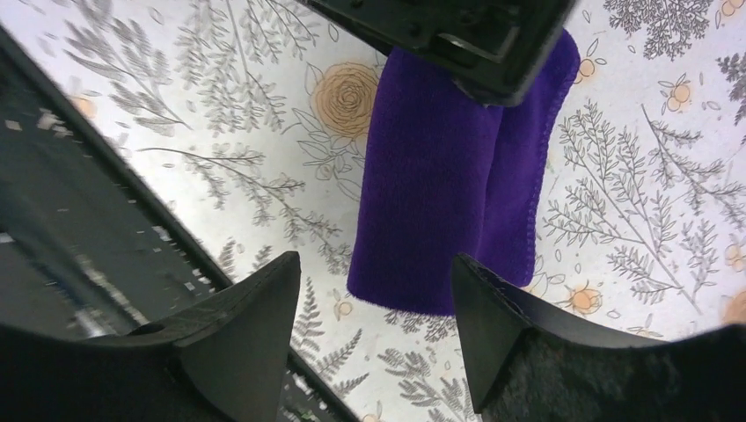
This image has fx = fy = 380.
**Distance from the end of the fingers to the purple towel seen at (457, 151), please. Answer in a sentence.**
The purple towel seen at (457, 151) sits 6.1 centimeters from the gripper's fingertips.

